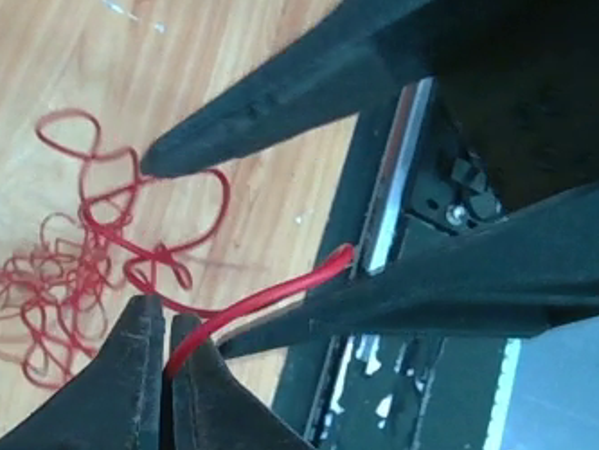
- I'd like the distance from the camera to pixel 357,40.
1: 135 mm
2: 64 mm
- 1
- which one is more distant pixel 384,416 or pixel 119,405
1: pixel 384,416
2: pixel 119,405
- 1
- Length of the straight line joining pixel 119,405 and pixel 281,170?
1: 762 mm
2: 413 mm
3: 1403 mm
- 2
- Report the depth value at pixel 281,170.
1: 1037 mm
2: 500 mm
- 2
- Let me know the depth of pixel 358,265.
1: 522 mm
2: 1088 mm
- 1
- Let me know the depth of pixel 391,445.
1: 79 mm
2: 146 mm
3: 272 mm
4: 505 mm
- 4
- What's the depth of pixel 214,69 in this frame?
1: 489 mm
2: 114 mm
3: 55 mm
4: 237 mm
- 1
